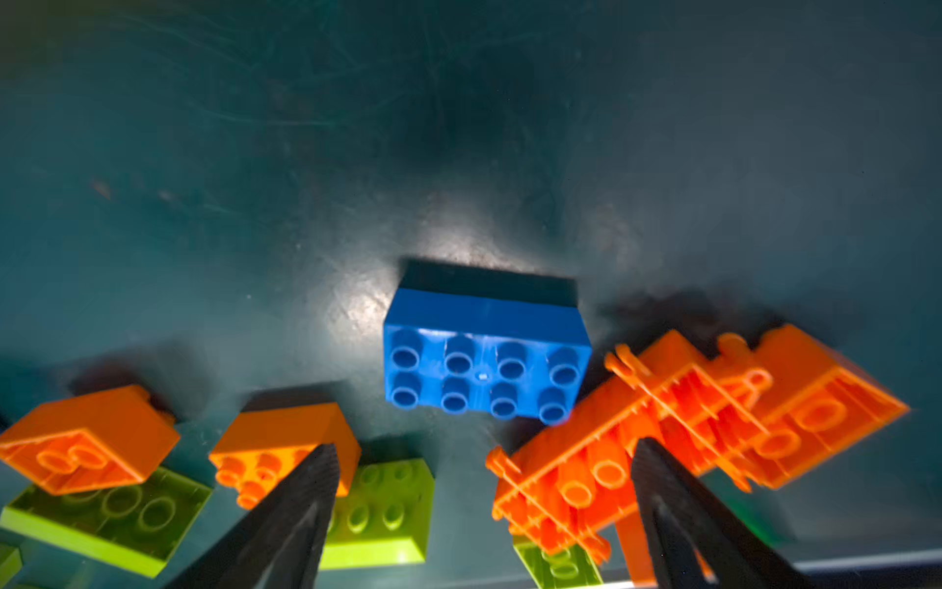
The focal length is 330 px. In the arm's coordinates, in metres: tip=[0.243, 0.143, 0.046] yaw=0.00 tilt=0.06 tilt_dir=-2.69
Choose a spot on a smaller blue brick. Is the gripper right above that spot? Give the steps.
Smaller blue brick: pixel (495, 357)
Going straight down, the gripper lands at: (472, 411)
Offset right in the image ≈ 0.006 m
Offset up in the image ≈ 0.020 m
Image right, in the arm's axes = (cos(yaw), sin(yaw)) = (cos(0.00), sin(0.00)) = (1.000, 0.000)
Image up, in the arm's axes = (-sin(yaw), cos(yaw)) = (0.000, 1.000)
Move = offset right × image right + offset up × image up = 0.006 × (1.000, 0.000) + 0.020 × (0.000, 1.000) = (0.006, 0.020) m
New position = tip + move = (0.243, 0.143) + (0.006, 0.020) = (0.249, 0.163) m
Length of the move = √(0.006² + 0.020²) = 0.021 m
Lined up (within 0.02 m)? 0.021 ≥ 0.02, so no
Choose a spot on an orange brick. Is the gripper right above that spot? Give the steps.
Orange brick: pixel (96, 440)
Going straight down, the gripper lands at: (472, 411)
Offset right in the image ≈ -0.142 m
Offset up in the image ≈ -0.024 m
Image right, in the arm's axes = (cos(yaw), sin(yaw)) = (cos(0.00), sin(0.00)) = (1.000, 0.000)
Image up, in the arm's axes = (-sin(yaw), cos(yaw)) = (0.000, 1.000)
Move = offset right × image right + offset up × image up = -0.142 × (1.000, 0.000) + (-0.024) × (0.000, 1.000) = (-0.142, -0.024) m
New position = tip + move = (0.243, 0.143) + (-0.142, -0.024) = (0.101, 0.119) m
Length of the move = √((-0.142)² + (-0.024)²) = 0.144 m
Lined up (within 0.02 m)? 0.144 ≥ 0.02, so no
